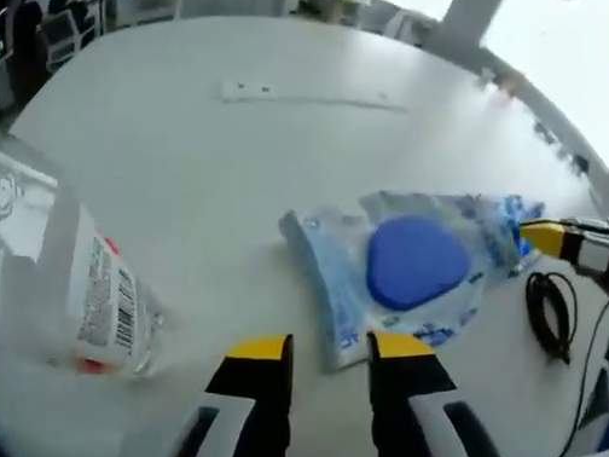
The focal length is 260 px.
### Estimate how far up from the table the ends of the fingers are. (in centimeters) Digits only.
3.8

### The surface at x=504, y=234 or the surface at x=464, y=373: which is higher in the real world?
surface at x=504, y=234

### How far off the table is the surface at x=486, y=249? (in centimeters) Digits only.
1.5

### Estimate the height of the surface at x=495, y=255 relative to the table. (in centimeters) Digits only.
1.7

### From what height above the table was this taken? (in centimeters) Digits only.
16.6

